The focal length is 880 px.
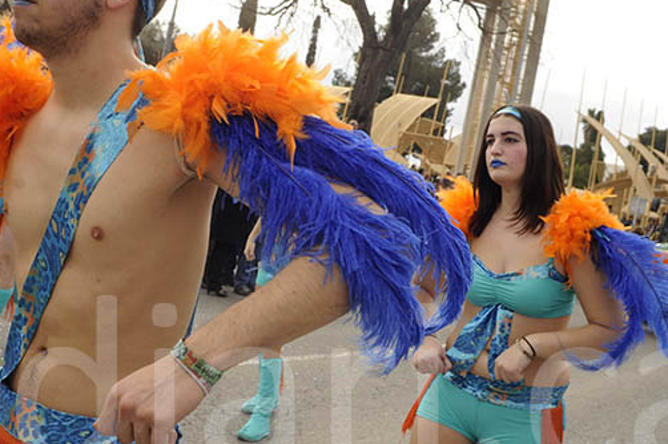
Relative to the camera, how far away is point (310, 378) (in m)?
6.98

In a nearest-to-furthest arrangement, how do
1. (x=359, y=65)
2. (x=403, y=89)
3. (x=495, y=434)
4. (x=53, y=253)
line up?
(x=53, y=253) → (x=495, y=434) → (x=359, y=65) → (x=403, y=89)

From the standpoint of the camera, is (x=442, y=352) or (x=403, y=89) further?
(x=403, y=89)

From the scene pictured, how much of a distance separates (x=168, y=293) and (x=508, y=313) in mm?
1679

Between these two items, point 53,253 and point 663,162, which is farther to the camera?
point 663,162

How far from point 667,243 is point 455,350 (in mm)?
13725

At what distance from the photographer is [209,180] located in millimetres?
1664

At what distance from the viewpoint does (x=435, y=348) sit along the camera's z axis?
295cm

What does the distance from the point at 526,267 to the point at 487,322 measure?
9.8 inches

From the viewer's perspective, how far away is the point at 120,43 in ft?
6.09

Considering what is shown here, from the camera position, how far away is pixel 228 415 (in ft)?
18.3

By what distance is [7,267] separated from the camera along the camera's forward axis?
204 cm

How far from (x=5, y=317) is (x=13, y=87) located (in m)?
0.54

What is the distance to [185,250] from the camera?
176 centimetres

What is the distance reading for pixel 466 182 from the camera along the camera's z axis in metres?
3.62

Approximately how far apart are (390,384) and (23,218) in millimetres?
5910

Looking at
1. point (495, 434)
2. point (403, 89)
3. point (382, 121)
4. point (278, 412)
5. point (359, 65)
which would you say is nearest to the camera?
point (495, 434)

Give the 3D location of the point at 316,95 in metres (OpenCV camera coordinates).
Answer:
(-0.03, -0.24, 1.62)

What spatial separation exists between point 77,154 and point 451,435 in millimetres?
1724

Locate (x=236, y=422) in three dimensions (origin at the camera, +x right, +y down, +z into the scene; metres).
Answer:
(-0.61, 1.23, 5.49)

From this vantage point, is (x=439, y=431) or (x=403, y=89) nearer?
(x=439, y=431)

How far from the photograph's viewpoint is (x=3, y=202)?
2052 mm

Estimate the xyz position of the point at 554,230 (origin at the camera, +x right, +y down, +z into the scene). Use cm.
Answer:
(77, 3, 315)
